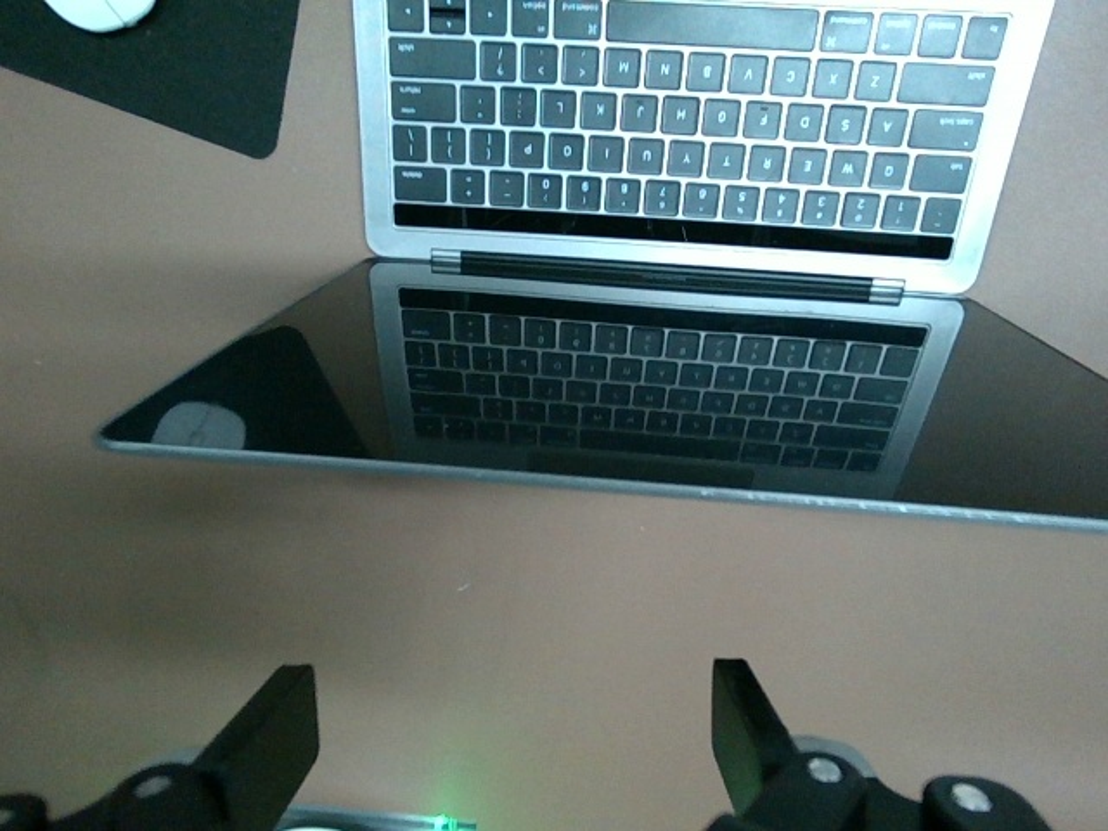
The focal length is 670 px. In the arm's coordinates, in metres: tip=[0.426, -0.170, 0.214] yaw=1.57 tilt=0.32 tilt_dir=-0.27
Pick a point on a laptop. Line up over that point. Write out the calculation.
Laptop: at (676, 232)
Going straight down, the gripper lands at: (573, 385)
Gap right in the picture ≈ 0.051 m
Gap up in the picture ≈ 0.080 m
Picture right, in the arm's axes = (cos(yaw), sin(yaw)) = (cos(1.57), sin(1.57)) = (0.001, 1.000)
Picture up, in the arm's axes = (-sin(yaw), cos(yaw)) = (-1.000, 0.001)
Move = gap right × picture right + gap up × picture up = 0.051 × (0.001, 1.000) + 0.080 × (-1.000, 0.001) = (-0.080, 0.051) m
New position = tip + move = (0.426, -0.170) + (-0.080, 0.051) = (0.346, -0.119) m
Distance to move = √((-0.080)² + 0.051²) = 0.095 m
Lined up already (within 0.02 m)? 0.095 ≥ 0.02, so no
